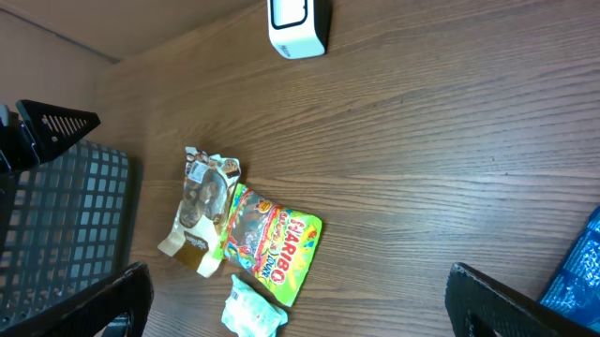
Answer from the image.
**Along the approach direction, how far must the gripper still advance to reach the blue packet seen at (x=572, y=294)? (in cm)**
about 13.8 centimeters

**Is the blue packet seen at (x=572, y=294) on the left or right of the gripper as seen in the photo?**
right

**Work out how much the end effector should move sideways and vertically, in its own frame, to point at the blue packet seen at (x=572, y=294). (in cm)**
right 25.7 centimeters; down 15.5 centimeters

